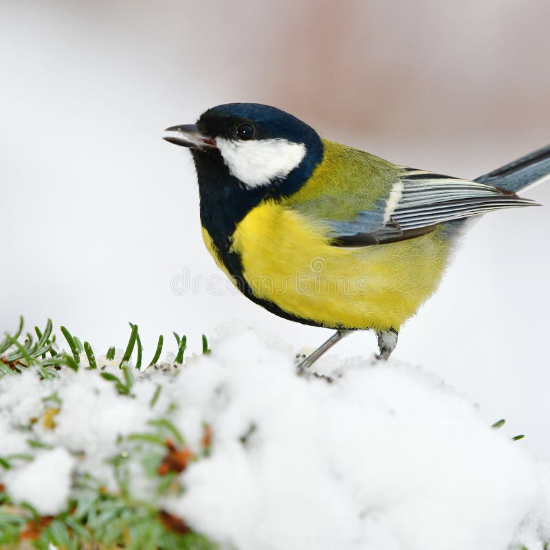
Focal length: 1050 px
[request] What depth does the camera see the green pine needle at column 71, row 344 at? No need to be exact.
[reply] 0.24 m.
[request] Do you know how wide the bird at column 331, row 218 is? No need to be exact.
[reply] 0.07 m.
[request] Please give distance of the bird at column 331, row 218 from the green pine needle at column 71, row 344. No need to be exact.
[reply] 0.09 m.
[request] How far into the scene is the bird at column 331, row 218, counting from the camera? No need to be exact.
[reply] 0.30 m.
